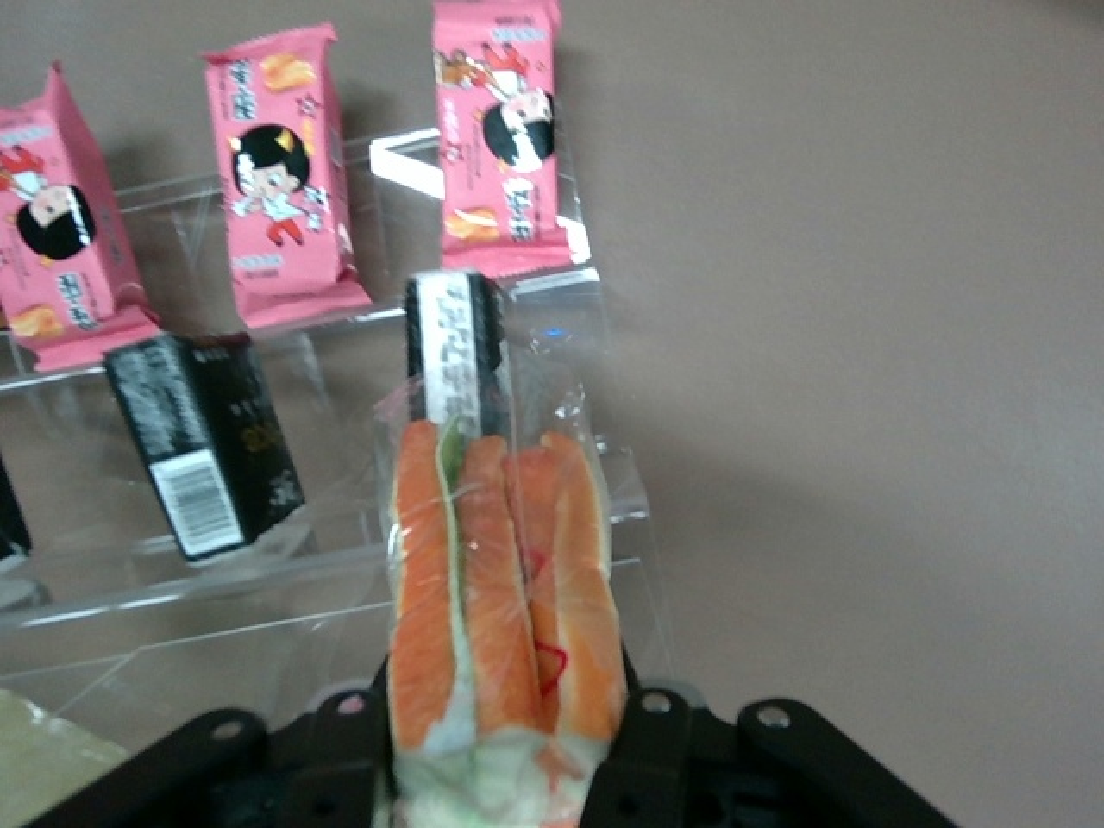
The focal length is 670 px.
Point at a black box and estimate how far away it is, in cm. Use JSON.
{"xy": [457, 345], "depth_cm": 20.7}
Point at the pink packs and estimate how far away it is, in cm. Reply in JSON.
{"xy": [278, 173], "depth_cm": 27.7}
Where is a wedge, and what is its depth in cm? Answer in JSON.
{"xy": [502, 595], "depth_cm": 12.2}
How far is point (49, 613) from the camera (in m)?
0.258
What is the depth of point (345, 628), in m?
0.367
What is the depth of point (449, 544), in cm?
13.0
